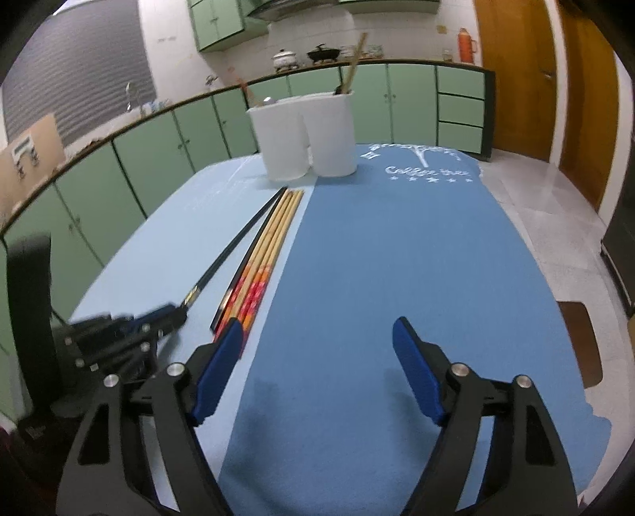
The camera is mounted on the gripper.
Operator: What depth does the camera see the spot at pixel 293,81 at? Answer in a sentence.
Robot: Measured from the camera, the spot at pixel 293,81 is 164.2 cm away.
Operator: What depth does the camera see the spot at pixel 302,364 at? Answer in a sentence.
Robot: Measured from the camera, the spot at pixel 302,364 is 14.9 cm away.
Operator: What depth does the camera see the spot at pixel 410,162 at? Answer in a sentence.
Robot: Measured from the camera, the spot at pixel 410,162 is 35.7 cm away.
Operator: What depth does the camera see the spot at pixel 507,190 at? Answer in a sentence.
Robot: Measured from the camera, the spot at pixel 507,190 is 118.5 cm away.
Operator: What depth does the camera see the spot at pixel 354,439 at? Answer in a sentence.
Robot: Measured from the camera, the spot at pixel 354,439 is 10.8 cm away.
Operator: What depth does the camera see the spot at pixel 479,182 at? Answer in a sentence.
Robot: Measured from the camera, the spot at pixel 479,182 is 28.9 cm away.
